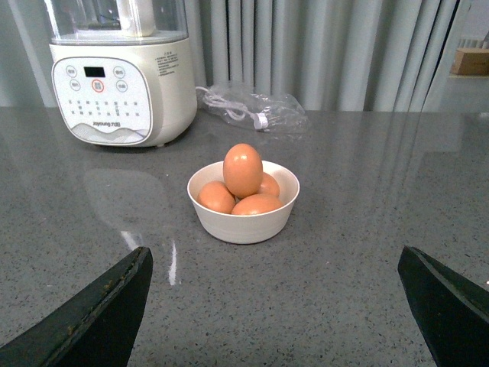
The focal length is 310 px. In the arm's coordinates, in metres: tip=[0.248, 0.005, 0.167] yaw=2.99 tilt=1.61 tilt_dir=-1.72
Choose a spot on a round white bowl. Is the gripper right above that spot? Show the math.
Round white bowl: pixel (243, 222)
Spot straight below the gripper: below the image
Gap right in the image ≈ -0.013 m
Gap up in the image ≈ 0.156 m
Image right, in the arm's axes = (cos(yaw), sin(yaw)) = (cos(2.99), sin(2.99)) = (-0.989, 0.151)
Image up, in the arm's axes = (-sin(yaw), cos(yaw)) = (-0.151, -0.989)
Move = gap right · image right + gap up · image up = -0.013 · (-0.989, 0.151) + 0.156 · (-0.151, -0.989) = (-0.011, -0.156) m
New position = tip + move = (0.248, 0.005) + (-0.011, -0.156) = (0.237, -0.151) m
Length of the move = √((-0.011)² + (-0.156)²) = 0.156 m
Lined up (within 0.02 m)? 0.156 ≥ 0.02, so no
